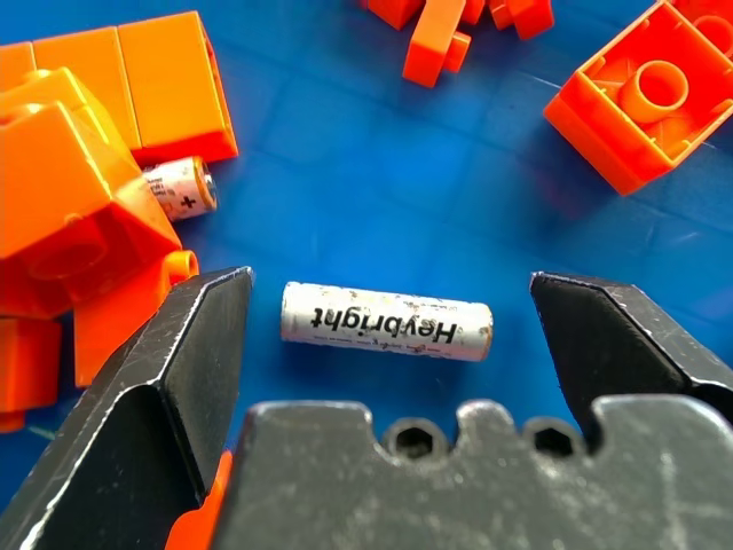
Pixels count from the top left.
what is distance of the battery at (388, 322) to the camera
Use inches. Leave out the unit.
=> 4.2
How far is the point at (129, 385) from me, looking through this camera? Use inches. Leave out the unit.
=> 2.3
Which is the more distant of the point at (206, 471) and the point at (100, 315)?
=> point at (100, 315)
